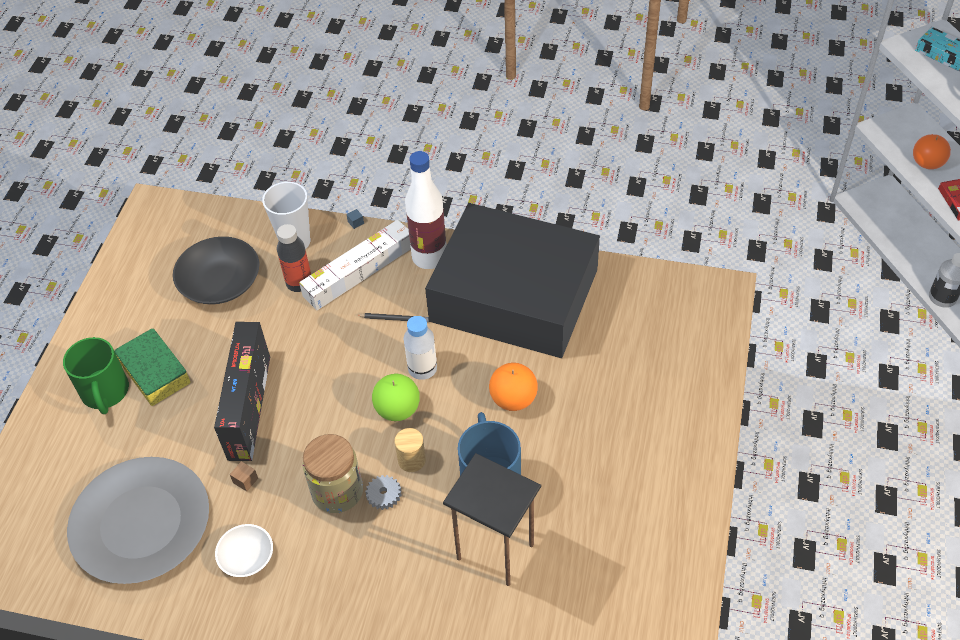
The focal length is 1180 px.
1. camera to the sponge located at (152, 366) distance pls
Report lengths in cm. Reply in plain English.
Close to 183 centimetres.
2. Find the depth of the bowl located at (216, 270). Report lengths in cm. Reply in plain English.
Roughly 198 centimetres.
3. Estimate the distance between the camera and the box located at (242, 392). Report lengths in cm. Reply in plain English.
The depth is 172 centimetres.
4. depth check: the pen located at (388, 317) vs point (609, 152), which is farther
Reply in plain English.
The more distant is point (609, 152).
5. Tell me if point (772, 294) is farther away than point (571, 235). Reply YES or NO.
YES
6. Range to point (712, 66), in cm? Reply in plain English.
Its depth is about 325 centimetres.
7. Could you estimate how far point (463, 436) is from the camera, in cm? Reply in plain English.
Somewhere near 166 centimetres.
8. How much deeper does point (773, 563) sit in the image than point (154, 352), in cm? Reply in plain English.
About 51 centimetres.
